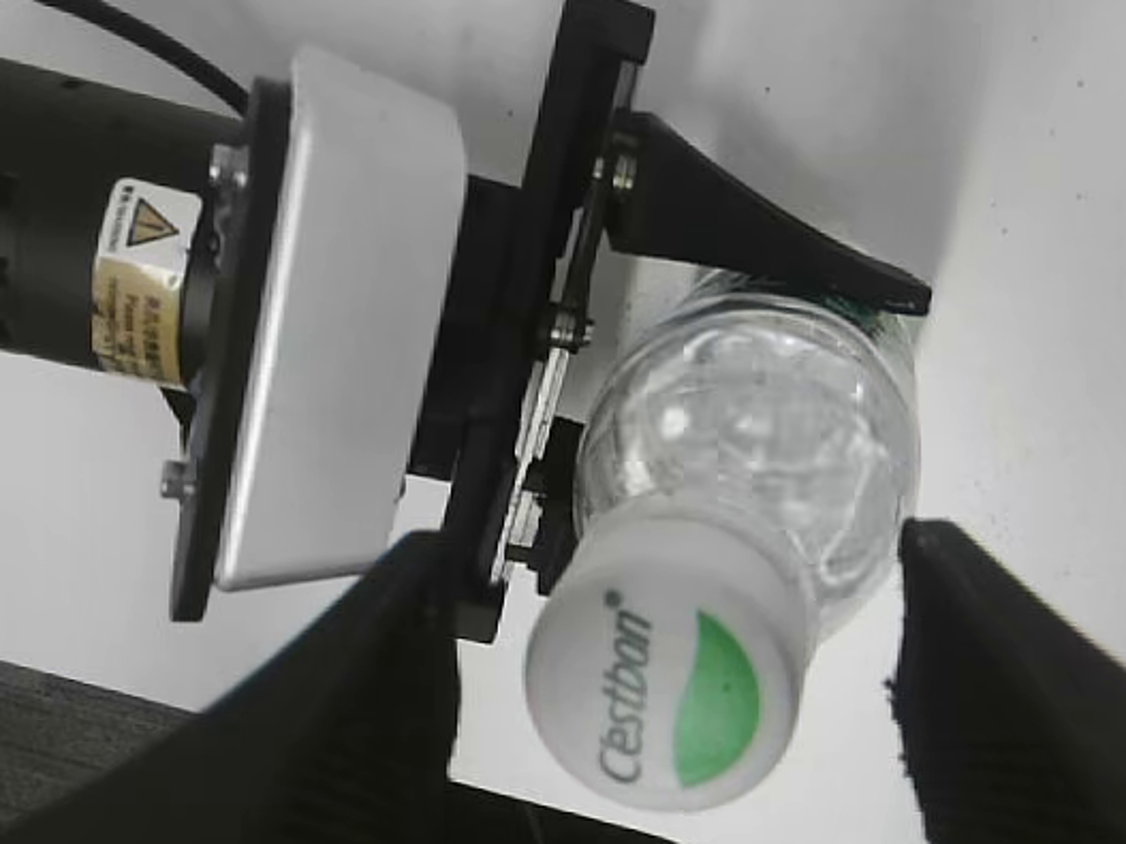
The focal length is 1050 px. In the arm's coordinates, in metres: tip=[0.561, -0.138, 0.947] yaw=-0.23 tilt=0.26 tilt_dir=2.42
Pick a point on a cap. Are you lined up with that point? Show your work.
Cap: pixel (665, 680)
Where the gripper would land: (678, 608)
Gap right in the image ≈ 0.001 m
Gap up in the image ≈ -0.003 m
Image right, in the arm's axes = (cos(yaw), sin(yaw)) = (cos(-0.23), sin(-0.23)) = (0.974, -0.228)
Image up, in the arm's axes = (-sin(yaw), cos(yaw)) = (0.228, 0.974)
Move = gap right × image right + gap up × image up = 0.001 × (0.974, -0.228) + (-0.003) × (0.228, 0.974) = (0.000, -0.003) m
Goal = tip + move = (0.561, -0.138) + (0.000, -0.003) = (0.561, -0.141) m
Distance to move = √(0.000² + (-0.003)²) = 0.003 m
Lined up (within 0.02 m)? 0.003 < 0.02, so yes
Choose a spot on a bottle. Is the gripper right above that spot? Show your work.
Bottle: pixel (759, 439)
Where the gripper would land: (678, 608)
Gap right in the image ≈ 0.004 m
Gap up in the image ≈ 0.006 m
Image right, in the arm's axes = (cos(yaw), sin(yaw)) = (cos(-0.23), sin(-0.23)) = (0.974, -0.228)
Image up, in the arm's axes = (-sin(yaw), cos(yaw)) = (0.228, 0.974)
Move = gap right × image right + gap up × image up = 0.004 × (0.974, -0.228) + 0.006 × (0.228, 0.974) = (0.005, 0.005) m
Goal = tip + move = (0.561, -0.138) + (0.005, 0.005) = (0.566, -0.133) m
Distance to move = √(0.005² + 0.005²) = 0.007 m
Lined up (within 0.02 m)? 0.007 < 0.02, so yes
